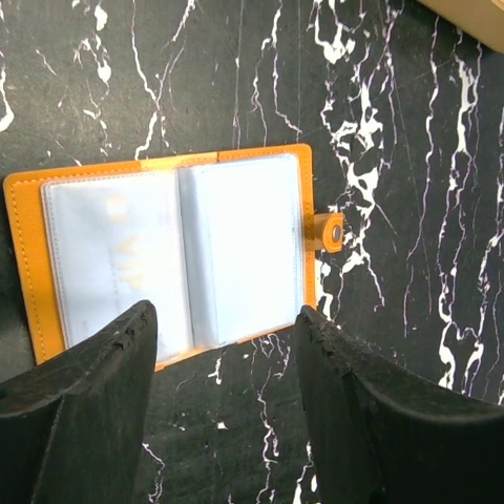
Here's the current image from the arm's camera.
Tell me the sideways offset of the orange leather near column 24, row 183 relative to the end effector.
0.080 metres to the left.
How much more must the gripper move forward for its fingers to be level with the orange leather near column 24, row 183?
0.055 metres.
